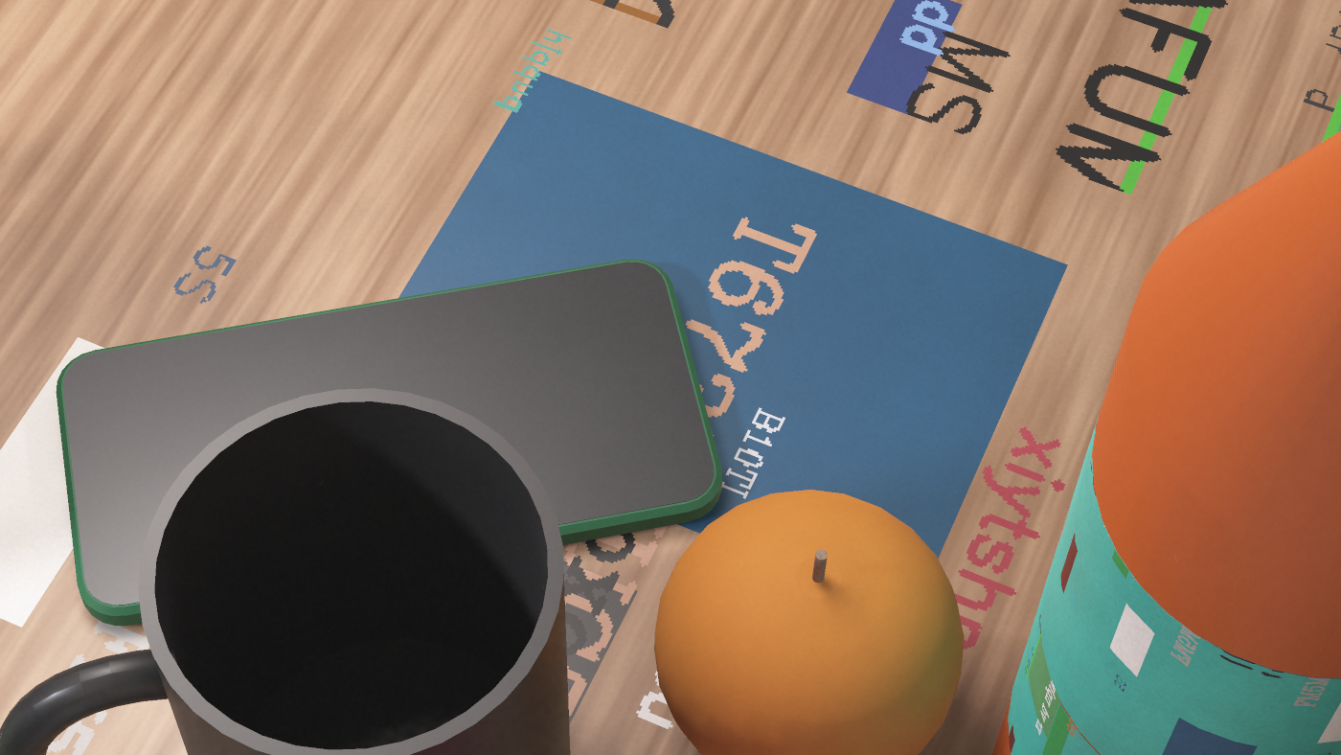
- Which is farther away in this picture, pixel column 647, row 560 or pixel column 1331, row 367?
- Pixel column 647, row 560.
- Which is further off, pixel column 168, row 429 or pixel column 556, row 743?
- Pixel column 168, row 429.
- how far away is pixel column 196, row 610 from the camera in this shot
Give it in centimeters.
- It's 51.1 cm away.
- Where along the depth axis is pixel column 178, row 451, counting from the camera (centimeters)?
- I'd say 60.3 cm.
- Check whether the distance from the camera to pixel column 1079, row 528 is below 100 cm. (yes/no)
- yes
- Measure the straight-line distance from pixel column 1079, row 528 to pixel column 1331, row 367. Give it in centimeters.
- ~8.8 cm
